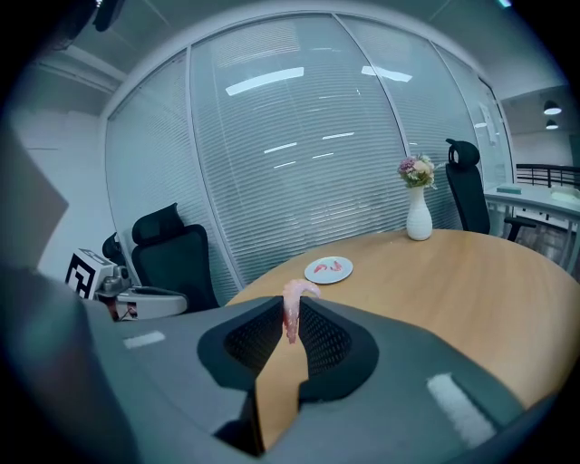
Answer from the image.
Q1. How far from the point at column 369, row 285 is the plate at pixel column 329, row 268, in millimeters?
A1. 132 millimeters

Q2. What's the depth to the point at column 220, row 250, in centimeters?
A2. 68.9 centimeters

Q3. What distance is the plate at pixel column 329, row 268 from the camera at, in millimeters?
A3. 416 millimeters

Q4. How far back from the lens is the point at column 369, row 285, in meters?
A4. 0.316 meters

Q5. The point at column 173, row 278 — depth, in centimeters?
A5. 54.1 centimeters

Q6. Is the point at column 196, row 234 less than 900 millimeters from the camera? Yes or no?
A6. yes

